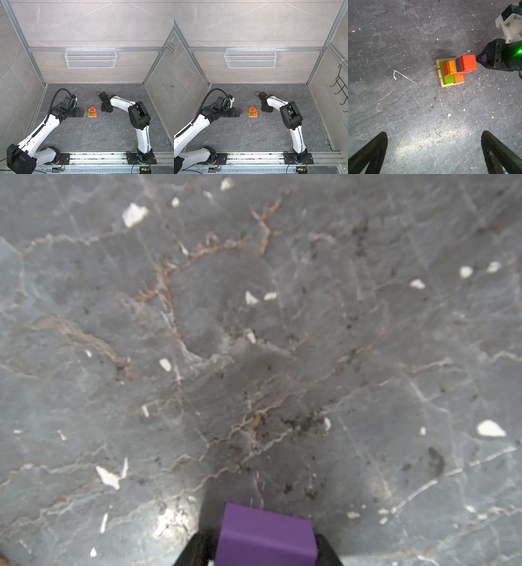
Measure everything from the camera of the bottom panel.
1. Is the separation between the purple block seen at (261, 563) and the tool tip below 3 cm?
yep
